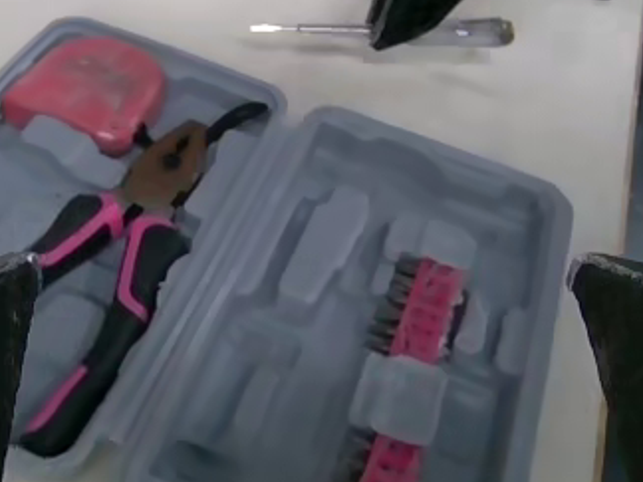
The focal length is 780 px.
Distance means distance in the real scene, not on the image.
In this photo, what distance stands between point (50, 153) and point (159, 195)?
0.051 meters

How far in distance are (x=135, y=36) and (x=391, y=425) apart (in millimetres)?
215

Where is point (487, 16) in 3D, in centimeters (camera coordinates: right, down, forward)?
(9.5, -12.9, 45.4)

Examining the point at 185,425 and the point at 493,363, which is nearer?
the point at 185,425

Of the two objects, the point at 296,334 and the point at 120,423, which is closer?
the point at 120,423

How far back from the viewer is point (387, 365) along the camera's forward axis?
10.88 inches

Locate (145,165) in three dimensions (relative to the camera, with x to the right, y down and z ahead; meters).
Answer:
(-0.072, -0.031, 0.316)

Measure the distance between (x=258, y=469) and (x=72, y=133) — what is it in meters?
0.160

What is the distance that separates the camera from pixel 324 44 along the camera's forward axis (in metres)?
0.408

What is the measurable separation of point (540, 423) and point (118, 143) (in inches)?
7.81

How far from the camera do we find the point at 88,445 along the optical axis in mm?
239

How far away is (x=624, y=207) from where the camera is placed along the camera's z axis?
0.375 meters

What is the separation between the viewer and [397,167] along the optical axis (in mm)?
343

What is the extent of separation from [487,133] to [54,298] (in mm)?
223

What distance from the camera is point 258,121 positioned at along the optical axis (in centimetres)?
35.0

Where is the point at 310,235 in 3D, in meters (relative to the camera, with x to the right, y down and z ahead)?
(-0.004, -0.003, 0.310)

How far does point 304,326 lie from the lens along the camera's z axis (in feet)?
0.942

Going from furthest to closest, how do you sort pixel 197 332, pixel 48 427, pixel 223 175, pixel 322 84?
1. pixel 322 84
2. pixel 223 175
3. pixel 197 332
4. pixel 48 427

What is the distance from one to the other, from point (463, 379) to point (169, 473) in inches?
4.32

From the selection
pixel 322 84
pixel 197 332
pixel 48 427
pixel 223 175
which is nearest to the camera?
pixel 48 427

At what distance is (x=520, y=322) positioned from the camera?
0.305 metres

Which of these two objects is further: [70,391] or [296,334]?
[296,334]

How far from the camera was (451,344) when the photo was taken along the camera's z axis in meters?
0.291
